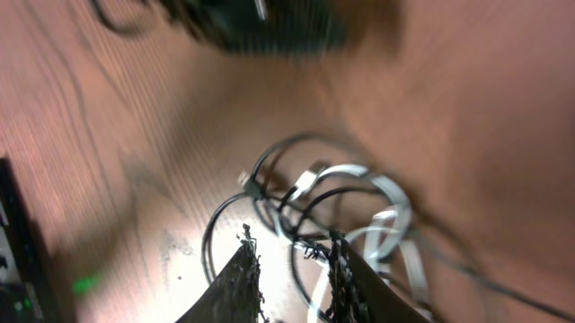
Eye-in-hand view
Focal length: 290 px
depth to the surface at column 101, row 230 = 0.34 m.
measured distance the surface at column 79, row 310 to the surface at column 75, row 16 = 0.38 m.
lens-to-surface at column 75, row 16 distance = 0.39 m.
estimated depth of the surface at column 37, row 256 = 0.36 m.
3D distance between the surface at column 270, row 109 and the surface at column 101, row 230 = 0.24 m.
the surface at column 79, row 310 z-depth = 0.33 m.
